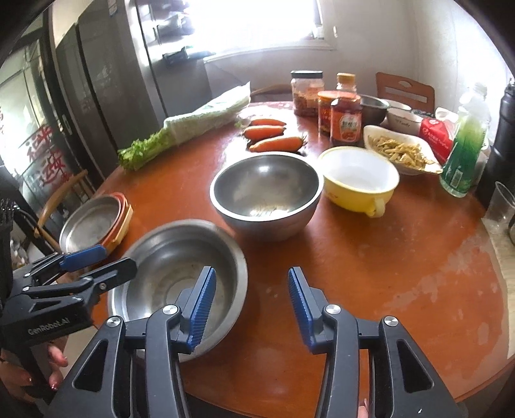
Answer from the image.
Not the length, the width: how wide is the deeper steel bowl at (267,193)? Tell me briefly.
4.2 in wide.
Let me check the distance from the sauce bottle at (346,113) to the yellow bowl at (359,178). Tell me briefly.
Just about 5.3 in.
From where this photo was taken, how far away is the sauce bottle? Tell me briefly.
Maybe 11.4 in.
